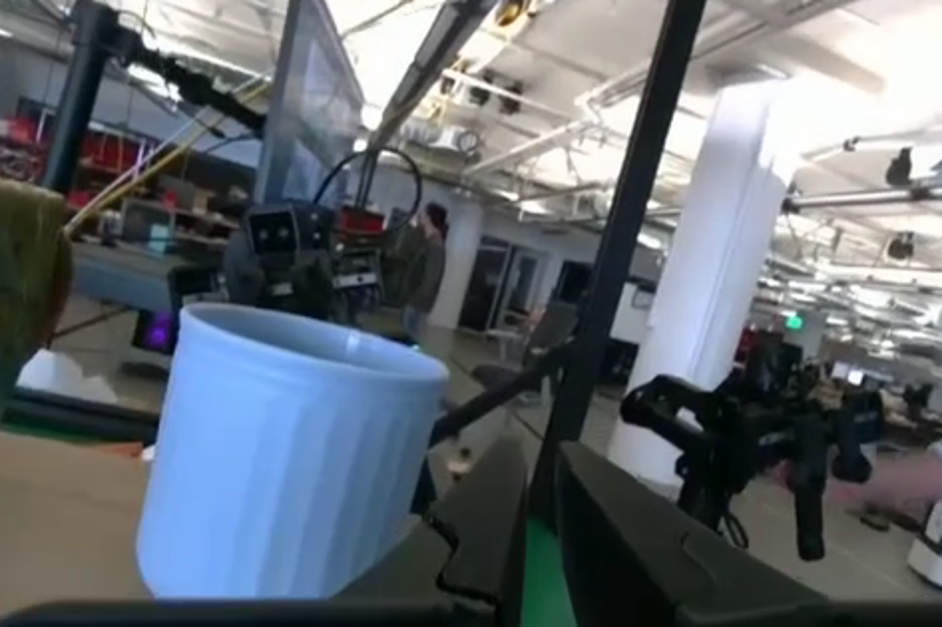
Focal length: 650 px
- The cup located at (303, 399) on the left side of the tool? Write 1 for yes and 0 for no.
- 1
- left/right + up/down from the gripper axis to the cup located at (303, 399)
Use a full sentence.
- The sideways and vertical offset from the gripper's axis to the cup located at (303, 399) is 0.063 meters left and 0.021 meters down.
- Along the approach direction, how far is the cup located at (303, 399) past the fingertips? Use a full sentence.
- Along the tool axis, the cup located at (303, 399) sits beyond the tool tip by 0.077 meters.
